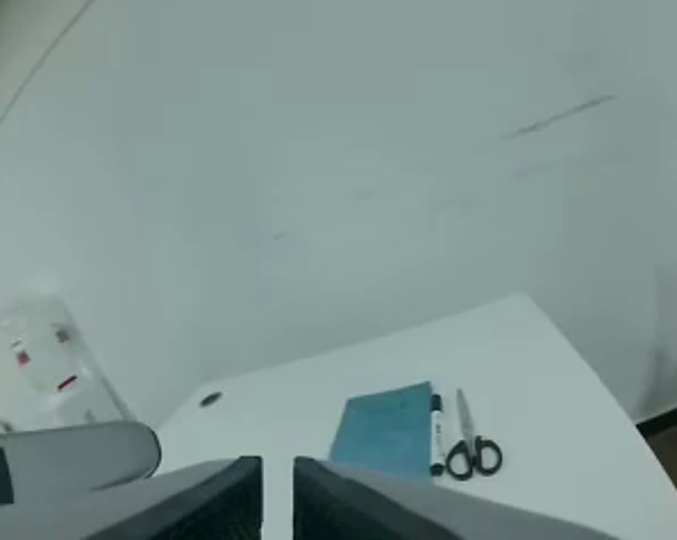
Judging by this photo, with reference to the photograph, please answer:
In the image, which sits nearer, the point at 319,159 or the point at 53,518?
the point at 53,518

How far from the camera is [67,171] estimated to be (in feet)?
3.453

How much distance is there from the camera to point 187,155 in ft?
3.167

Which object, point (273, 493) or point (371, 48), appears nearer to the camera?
point (273, 493)

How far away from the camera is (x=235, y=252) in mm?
1029

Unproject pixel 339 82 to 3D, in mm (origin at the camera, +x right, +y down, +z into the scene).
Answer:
(15, -487, 844)

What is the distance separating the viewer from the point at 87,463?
0.285ft

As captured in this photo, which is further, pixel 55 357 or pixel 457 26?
pixel 55 357

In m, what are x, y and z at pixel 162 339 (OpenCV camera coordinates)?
(-0.667, 0.265, 1.181)

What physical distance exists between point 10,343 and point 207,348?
96.5cm

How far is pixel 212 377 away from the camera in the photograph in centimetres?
117.5

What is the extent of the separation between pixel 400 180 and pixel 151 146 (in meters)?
0.782

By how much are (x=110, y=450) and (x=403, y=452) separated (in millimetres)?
396

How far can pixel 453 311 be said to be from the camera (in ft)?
3.121

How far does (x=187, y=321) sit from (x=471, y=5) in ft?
4.188

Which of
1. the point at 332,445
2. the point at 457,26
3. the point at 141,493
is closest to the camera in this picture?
the point at 141,493

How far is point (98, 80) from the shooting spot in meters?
0.931

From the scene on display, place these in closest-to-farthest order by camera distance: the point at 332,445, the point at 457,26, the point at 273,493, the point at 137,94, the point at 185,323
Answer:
the point at 273,493 < the point at 332,445 < the point at 457,26 < the point at 137,94 < the point at 185,323

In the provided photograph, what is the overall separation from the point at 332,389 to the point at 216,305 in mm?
599

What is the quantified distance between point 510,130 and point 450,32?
0.914ft

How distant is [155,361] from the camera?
1.218m

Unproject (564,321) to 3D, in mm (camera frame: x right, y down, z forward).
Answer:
(634, 134, 897)

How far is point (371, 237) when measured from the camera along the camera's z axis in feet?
3.099
